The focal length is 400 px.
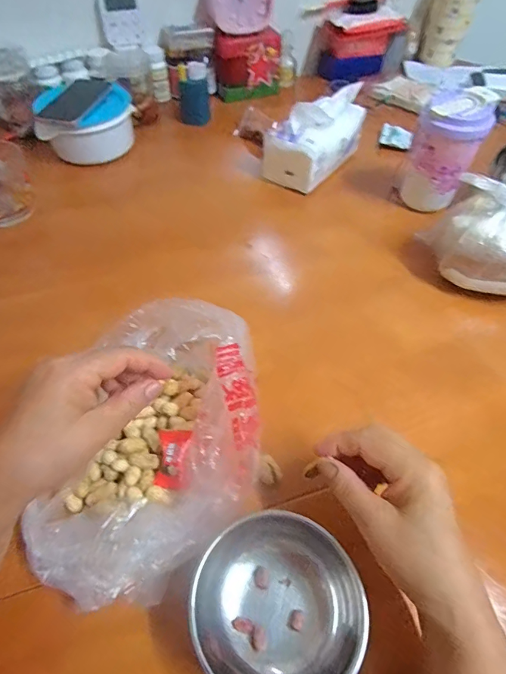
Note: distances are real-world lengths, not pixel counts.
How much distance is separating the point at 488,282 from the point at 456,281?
0.034 meters

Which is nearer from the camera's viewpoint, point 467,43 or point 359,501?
point 359,501

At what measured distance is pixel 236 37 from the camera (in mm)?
827

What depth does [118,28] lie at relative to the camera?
0.798 meters

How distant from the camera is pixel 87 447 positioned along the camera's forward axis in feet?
0.843

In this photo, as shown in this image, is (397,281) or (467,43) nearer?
(397,281)

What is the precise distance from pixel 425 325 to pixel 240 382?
0.883ft

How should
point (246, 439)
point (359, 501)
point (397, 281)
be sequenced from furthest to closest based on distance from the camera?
1. point (397, 281)
2. point (246, 439)
3. point (359, 501)

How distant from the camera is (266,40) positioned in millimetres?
830

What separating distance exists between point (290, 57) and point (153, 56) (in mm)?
292

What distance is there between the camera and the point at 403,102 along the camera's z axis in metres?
0.851

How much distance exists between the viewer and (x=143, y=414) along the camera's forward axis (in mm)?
390

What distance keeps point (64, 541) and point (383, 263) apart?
0.488 metres

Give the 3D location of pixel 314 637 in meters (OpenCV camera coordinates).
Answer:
(0.043, 0.210, 0.271)

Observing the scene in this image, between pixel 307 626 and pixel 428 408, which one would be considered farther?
pixel 428 408

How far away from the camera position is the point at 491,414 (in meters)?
0.407

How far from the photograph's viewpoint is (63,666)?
0.275m

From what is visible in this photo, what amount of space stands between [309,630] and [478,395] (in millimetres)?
283

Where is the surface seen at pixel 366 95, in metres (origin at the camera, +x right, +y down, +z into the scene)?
(0.233, -0.497, 0.864)

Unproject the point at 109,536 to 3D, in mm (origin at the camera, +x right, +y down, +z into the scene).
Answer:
(-109, 152, 293)

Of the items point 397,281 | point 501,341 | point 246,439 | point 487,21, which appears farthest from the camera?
point 487,21

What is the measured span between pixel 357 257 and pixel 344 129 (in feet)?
0.785

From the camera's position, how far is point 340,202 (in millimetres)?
653
